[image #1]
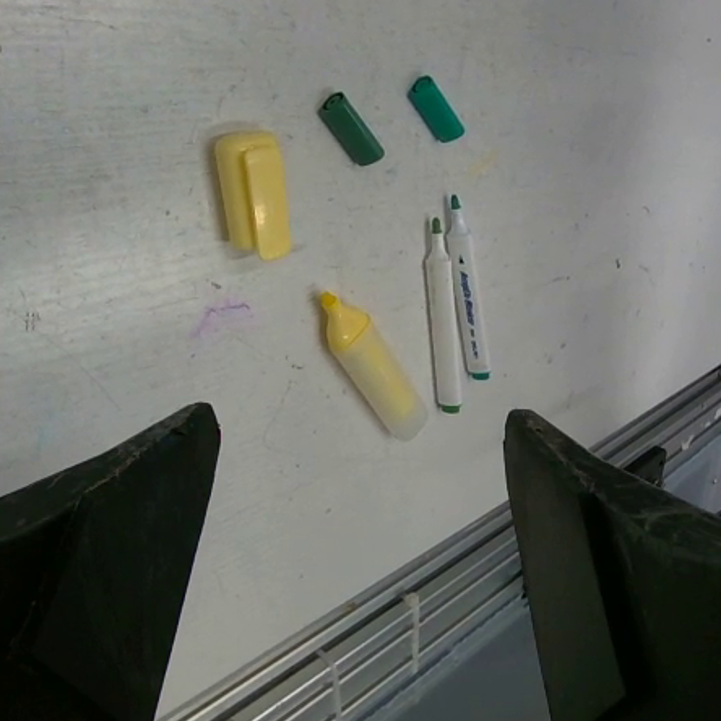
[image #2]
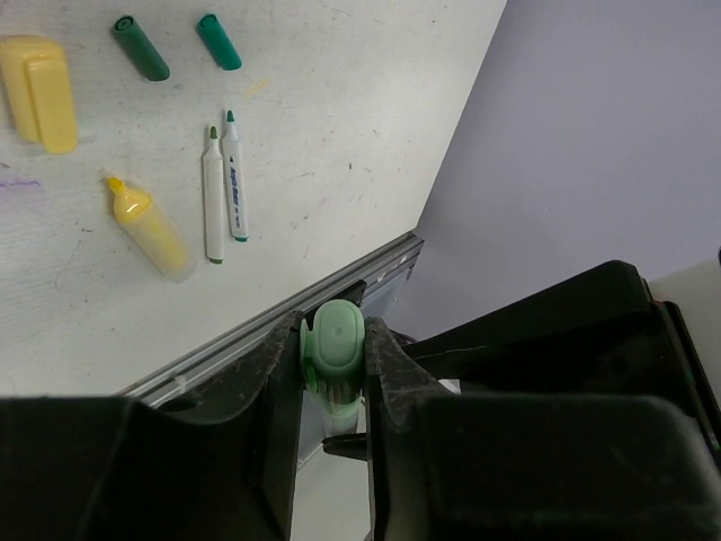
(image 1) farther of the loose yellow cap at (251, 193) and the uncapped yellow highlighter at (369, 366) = The uncapped yellow highlighter
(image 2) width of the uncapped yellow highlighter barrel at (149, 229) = 25 millimeters
